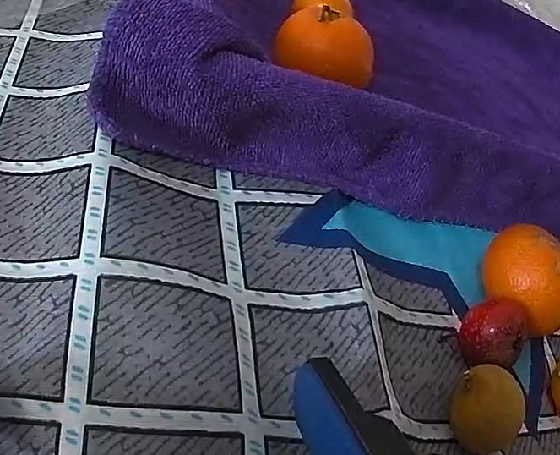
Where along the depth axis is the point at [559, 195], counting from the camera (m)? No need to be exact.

0.20 meters

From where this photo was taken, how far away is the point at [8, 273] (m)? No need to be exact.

0.12 meters

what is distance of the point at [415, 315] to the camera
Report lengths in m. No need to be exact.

0.17 meters

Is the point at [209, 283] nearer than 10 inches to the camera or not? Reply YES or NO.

YES

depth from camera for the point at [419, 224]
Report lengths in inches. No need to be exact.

8 inches

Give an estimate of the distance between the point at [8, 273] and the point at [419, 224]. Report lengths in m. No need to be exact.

0.14 meters

